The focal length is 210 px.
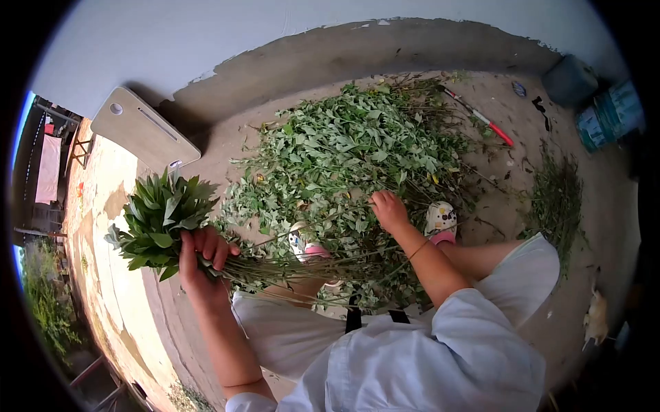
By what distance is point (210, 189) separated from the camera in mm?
228

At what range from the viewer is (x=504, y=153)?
25.29 inches

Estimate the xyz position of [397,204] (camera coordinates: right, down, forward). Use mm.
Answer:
(152, 7, 490)

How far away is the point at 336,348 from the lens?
25.0 cm

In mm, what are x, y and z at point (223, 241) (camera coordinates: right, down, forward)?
(-137, 49, 231)

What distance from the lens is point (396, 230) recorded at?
0.465m

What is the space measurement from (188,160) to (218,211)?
32.5 centimetres

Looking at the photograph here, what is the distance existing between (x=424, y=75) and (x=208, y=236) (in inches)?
36.94

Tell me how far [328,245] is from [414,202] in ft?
1.060

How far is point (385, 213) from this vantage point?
0.481 meters

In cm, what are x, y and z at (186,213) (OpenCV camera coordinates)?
(-16.5, 1.4, 19.3)

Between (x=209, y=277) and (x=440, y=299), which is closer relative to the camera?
(x=209, y=277)

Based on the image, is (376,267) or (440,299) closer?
(440,299)

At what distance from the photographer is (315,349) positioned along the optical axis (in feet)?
1.016

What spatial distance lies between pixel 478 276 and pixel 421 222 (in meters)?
0.305

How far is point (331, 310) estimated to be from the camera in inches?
28.18

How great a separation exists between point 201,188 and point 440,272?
1.270 feet

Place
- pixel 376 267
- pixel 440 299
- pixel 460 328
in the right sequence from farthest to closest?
pixel 376 267 > pixel 440 299 > pixel 460 328

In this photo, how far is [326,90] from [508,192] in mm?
848

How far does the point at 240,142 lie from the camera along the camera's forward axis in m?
0.823

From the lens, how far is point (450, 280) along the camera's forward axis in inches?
12.11

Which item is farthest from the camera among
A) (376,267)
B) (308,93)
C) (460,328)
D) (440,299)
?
(308,93)

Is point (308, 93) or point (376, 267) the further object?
point (308, 93)
